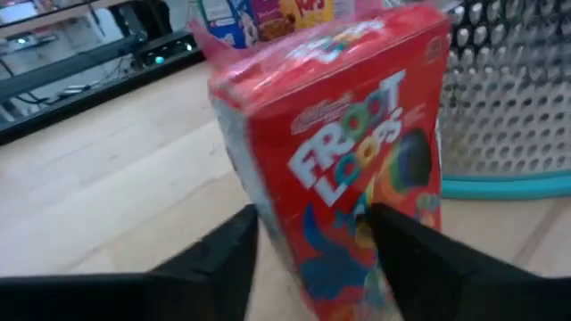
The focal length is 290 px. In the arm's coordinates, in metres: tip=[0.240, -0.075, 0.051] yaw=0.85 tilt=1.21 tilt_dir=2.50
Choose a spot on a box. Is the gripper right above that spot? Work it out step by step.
Box: pixel (339, 169)
Going straight down, the gripper lands at: (314, 213)
Gap right in the picture: about 0.011 m
Gap up in the picture: about -0.001 m
Picture right, in the arm's axes = (cos(yaw), sin(yaw)) = (cos(0.85), sin(0.85)) = (0.660, 0.751)
Picture up, in the arm's axes = (-sin(yaw), cos(yaw)) = (-0.751, 0.660)
Move = gap right * picture right + gap up * picture up = 0.011 * (0.660, 0.751) + (-0.001) * (-0.751, 0.660) = (0.008, 0.008) m
Target = tip + move = (0.240, -0.075) + (0.008, 0.008) = (0.248, -0.067) m
Distance to move = sqrt(0.008^2 + 0.008^2) = 0.011 m
Lined up (within 0.02 m)? 0.011 < 0.02, so yes
